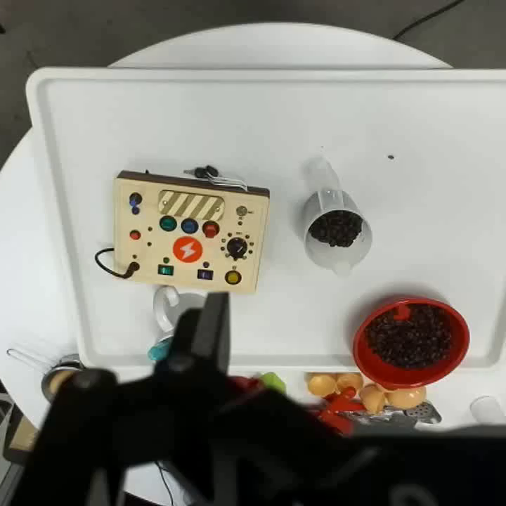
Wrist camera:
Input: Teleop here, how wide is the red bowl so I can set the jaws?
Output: Maybe 169 mm.
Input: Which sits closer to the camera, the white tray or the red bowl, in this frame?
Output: Looks like the white tray.
